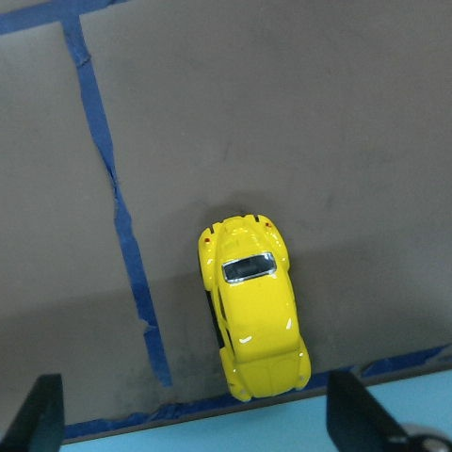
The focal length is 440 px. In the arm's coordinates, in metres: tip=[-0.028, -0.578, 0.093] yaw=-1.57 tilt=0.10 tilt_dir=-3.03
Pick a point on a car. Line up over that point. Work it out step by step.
Car: at (243, 253)
Where the gripper would land: (179, 294)
Error right in the image ≈ 0.031 m
Error up in the image ≈ 0.032 m
Image right, in the arm's axes = (cos(yaw), sin(yaw)) = (cos(-1.57), sin(-1.57)) = (0.001, -1.000)
Image up, in the arm's axes = (-sin(yaw), cos(yaw)) = (1.000, 0.001)
Move = error right · image right + error up · image up = 0.031 · (0.001, -1.000) + 0.032 · (1.000, 0.001) = (0.032, -0.031) m
New position = tip + move = (-0.028, -0.578) + (0.032, -0.031) = (0.004, -0.609) m
Distance to move = √(0.032² + (-0.031)²) = 0.045 m
Lined up before the move (within 0.02 m)? 0.045 ≥ 0.02, so no
